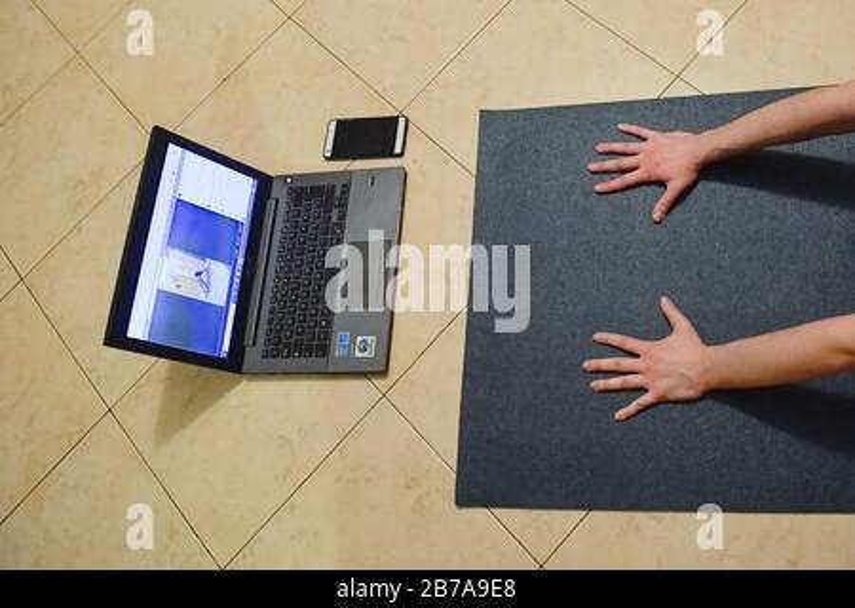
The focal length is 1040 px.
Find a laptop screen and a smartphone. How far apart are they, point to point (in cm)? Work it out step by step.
Laptop screen: pixel (192, 255), depth ≈ 156.6 cm
Smartphone: pixel (365, 137), depth ≈ 174.2 cm
Gap across the image ≈ 32.4 cm
Depth gap = 174.2 - 156.6 = 17.6 cm
Total distance = √(gap across the image² + depth gap²) = √(32.4² + 17.6²) = 36.9 cm
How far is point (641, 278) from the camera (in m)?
1.55
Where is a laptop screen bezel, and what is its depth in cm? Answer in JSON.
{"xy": [141, 244], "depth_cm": 149.3}
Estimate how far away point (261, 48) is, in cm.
188.8
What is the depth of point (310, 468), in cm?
156.8
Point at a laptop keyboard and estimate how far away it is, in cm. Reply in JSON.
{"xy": [304, 272], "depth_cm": 165.3}
